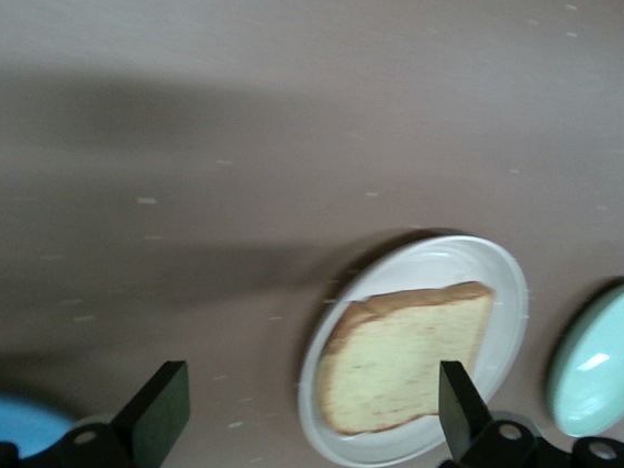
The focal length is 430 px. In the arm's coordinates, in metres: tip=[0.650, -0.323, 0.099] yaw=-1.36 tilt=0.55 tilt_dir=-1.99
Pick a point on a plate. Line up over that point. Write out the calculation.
Plate: pixel (504, 269)
Spot straight below the gripper: (243, 252)
Gap right in the image ~ 0.197 m
Gap up in the image ~ -0.058 m
Image right, in the arm's axes = (cos(yaw), sin(yaw)) = (cos(-1.36), sin(-1.36)) = (0.209, -0.978)
Image up, in the arm's axes = (-sin(yaw), cos(yaw)) = (0.978, 0.209)
Move = gap right * image right + gap up * image up = 0.197 * (0.209, -0.978) + (-0.058) * (0.978, 0.209) = (-0.016, -0.205) m
Target = tip + move = (0.650, -0.323) + (-0.016, -0.205) = (0.634, -0.528) m
Distance to move = sqrt((-0.016)**2 + (-0.205)**2) = 0.206 m
Lined up to begin with (within 0.02 m)? 0.206 >= 0.02, so no
